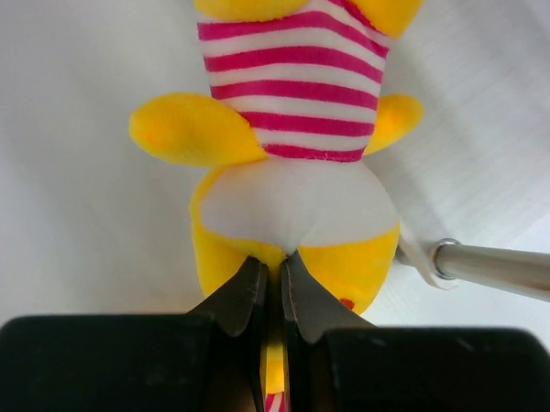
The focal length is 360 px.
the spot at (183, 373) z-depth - 0.032 m
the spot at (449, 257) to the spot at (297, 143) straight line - 0.181 m
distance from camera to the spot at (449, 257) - 0.255 m
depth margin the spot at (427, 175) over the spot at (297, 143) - 0.143 m
